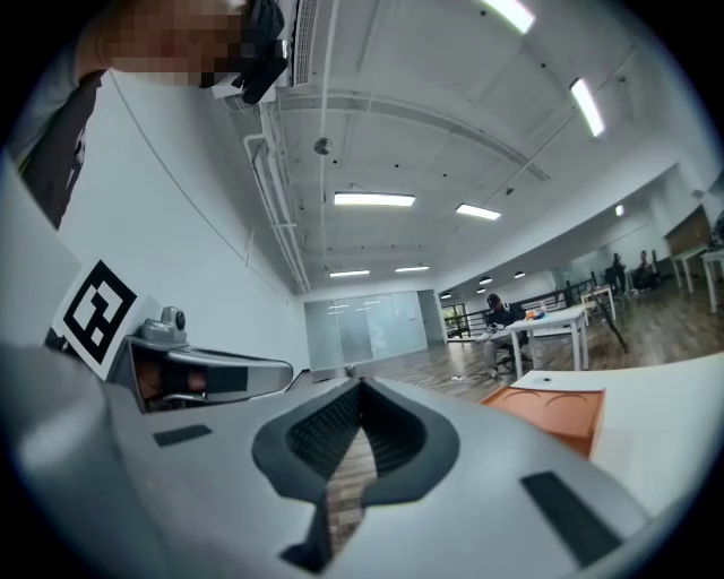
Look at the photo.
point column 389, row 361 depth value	4.8m
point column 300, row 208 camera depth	3.1m
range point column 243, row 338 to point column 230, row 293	0.6m
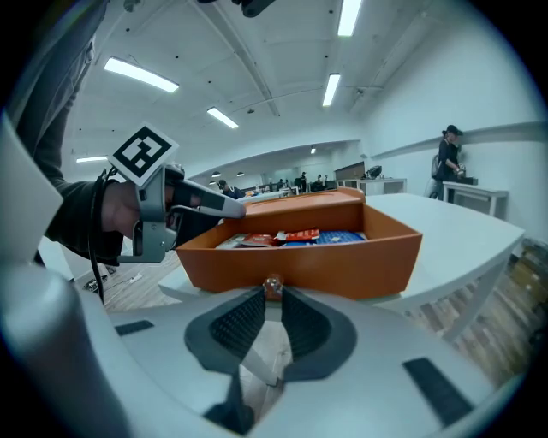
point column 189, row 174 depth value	4.8m
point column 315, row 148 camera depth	5.2m
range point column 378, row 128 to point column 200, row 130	5.7m
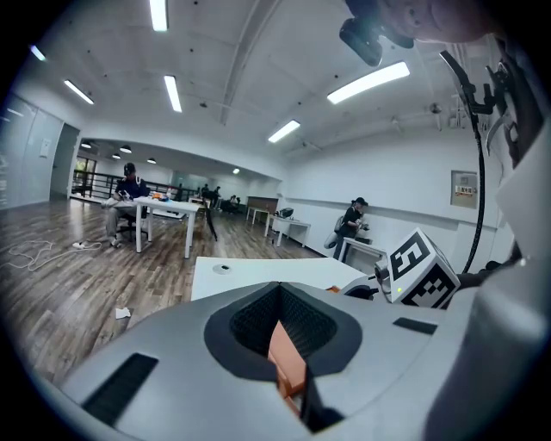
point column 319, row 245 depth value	3.4m
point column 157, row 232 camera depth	2.0m
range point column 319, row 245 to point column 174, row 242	3.3m
